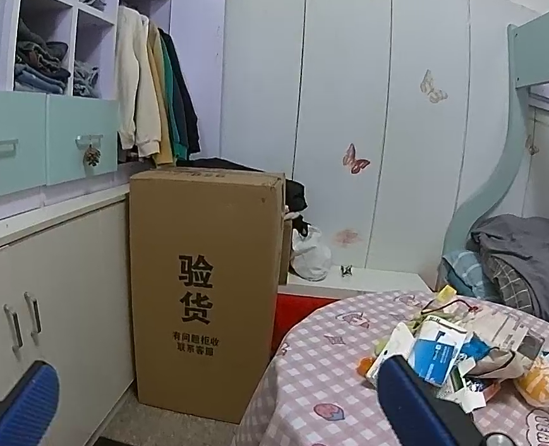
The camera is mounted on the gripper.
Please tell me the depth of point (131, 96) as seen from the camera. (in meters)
1.16 m
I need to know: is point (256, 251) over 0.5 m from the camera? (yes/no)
yes
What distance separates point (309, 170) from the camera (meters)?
1.75 m
